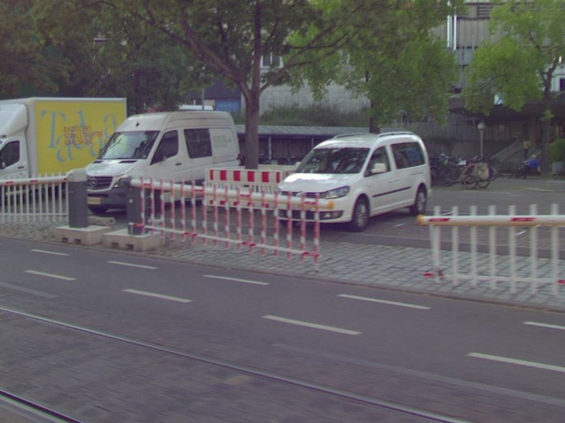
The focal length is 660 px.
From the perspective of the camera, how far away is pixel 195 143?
17.7 meters

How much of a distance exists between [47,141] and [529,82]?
2455 centimetres

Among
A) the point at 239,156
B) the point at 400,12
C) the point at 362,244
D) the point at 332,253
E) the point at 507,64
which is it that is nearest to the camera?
the point at 332,253

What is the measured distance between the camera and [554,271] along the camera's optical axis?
967 cm

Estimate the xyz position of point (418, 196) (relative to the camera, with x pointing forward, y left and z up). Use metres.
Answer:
(15.39, -2.97, 0.36)

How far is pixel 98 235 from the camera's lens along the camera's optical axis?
39.3 feet

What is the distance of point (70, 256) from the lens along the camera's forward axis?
10.6m

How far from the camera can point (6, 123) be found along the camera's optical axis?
1905 centimetres

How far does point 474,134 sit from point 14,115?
39325 millimetres

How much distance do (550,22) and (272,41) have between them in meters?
27.8

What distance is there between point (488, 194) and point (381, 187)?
32.6 feet

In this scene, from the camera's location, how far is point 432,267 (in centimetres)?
969

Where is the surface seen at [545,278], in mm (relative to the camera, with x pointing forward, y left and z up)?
(8159, -2936, -715)

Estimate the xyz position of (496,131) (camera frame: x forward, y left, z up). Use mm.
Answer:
(52607, -15871, 5989)

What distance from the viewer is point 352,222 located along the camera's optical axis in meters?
12.8

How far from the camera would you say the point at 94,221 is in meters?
12.6

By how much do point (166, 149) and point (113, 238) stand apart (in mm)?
5636

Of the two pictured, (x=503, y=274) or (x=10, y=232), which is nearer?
(x=503, y=274)

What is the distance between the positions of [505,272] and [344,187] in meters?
3.88

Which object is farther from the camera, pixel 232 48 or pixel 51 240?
pixel 232 48

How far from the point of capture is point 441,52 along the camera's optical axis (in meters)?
29.0

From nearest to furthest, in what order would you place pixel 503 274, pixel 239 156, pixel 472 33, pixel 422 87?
pixel 503 274 → pixel 239 156 → pixel 422 87 → pixel 472 33

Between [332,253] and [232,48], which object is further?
[232,48]
